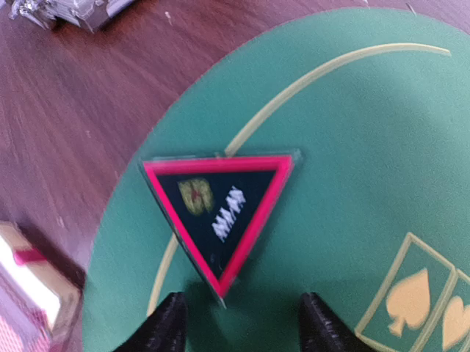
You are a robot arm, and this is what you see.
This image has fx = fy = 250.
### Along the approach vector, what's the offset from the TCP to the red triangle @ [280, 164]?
28 millimeters

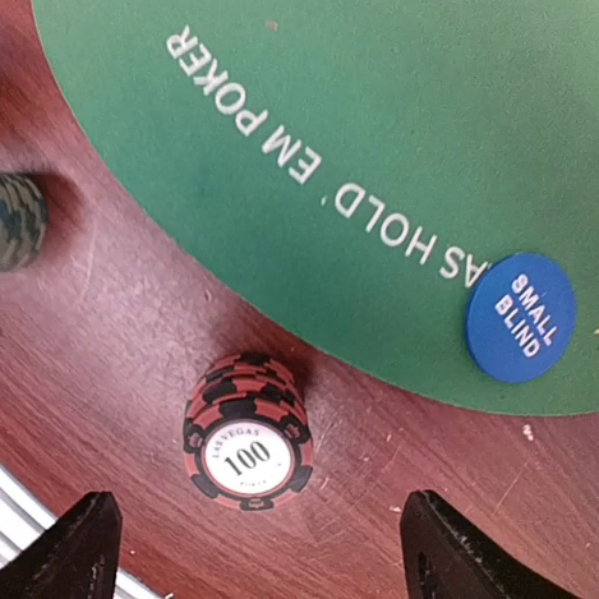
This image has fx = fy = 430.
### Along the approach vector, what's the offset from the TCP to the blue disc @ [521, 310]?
59 millimeters

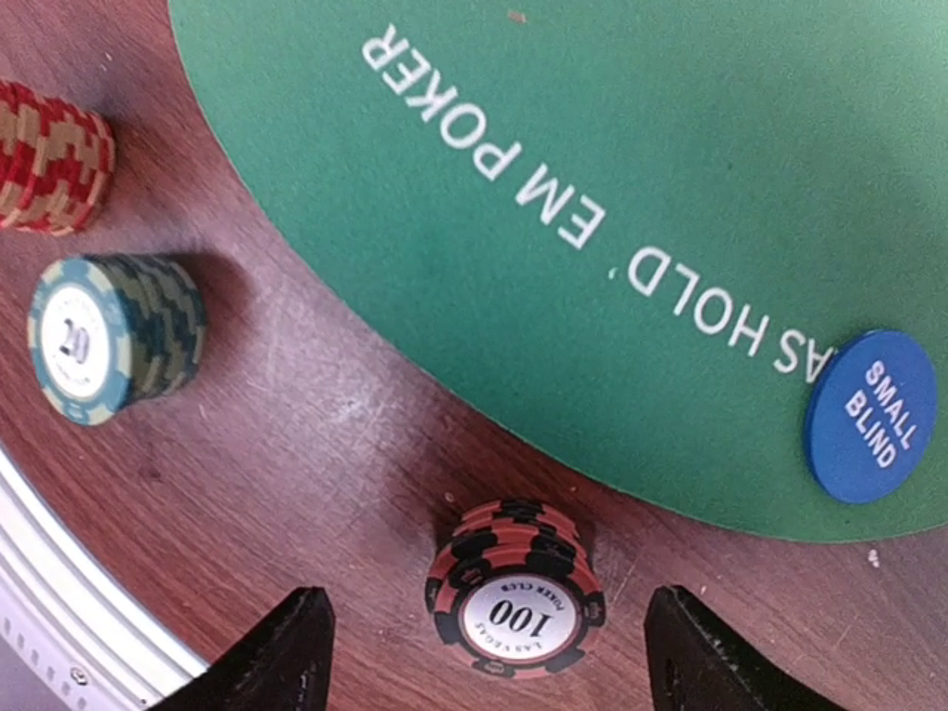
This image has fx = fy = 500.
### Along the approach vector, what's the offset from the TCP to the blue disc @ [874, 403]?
28 millimeters

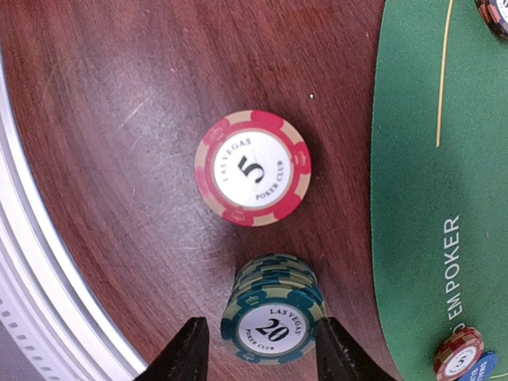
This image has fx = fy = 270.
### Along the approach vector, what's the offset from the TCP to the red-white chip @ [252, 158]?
23 millimeters

